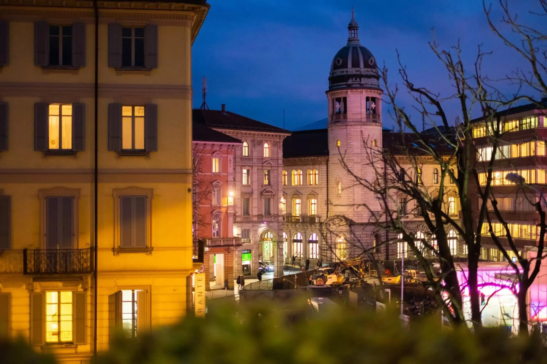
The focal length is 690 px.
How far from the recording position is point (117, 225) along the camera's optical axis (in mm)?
18359

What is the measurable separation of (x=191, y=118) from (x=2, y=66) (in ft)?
16.8

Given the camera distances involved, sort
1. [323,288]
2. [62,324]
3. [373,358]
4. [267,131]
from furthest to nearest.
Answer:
[267,131] > [323,288] > [62,324] > [373,358]

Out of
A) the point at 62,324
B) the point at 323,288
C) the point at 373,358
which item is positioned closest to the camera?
the point at 373,358

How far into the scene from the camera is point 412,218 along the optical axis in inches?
2857

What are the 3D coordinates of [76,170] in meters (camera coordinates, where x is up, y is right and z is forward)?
(0.30, -5.22, 18.36)

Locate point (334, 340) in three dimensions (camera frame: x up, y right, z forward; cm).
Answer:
(-126, 48, 546)

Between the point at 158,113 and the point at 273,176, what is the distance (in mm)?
51439

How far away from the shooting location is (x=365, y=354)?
5371 mm

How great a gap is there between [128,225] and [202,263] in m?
2.94

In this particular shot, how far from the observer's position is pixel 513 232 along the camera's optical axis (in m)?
56.3

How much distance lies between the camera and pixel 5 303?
17969mm

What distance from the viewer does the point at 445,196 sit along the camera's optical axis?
7950cm

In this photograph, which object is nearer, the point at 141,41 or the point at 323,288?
the point at 141,41

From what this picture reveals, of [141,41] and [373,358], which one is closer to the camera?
[373,358]

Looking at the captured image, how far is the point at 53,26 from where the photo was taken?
18.4 meters

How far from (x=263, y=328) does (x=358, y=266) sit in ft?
177

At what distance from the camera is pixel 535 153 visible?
52.2m

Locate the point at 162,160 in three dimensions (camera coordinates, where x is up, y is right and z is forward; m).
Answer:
(0.58, -2.97, 18.56)

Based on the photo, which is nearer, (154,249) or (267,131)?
(154,249)

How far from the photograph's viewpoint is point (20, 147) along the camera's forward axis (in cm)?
1823

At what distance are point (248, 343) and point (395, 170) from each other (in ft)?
17.0

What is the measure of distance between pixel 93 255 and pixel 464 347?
45.7 ft
